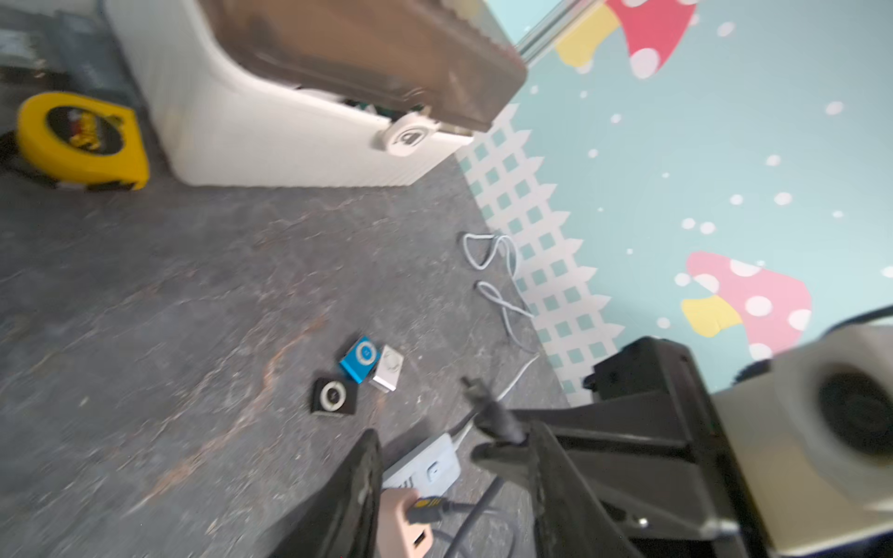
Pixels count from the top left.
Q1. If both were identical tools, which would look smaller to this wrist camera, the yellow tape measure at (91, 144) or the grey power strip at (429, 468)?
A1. the grey power strip

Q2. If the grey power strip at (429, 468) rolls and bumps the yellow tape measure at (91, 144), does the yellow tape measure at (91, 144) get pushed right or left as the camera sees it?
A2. left

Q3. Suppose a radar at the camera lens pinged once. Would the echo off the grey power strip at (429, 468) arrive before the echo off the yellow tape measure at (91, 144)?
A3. no

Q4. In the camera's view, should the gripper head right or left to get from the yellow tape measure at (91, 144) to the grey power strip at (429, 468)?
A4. right

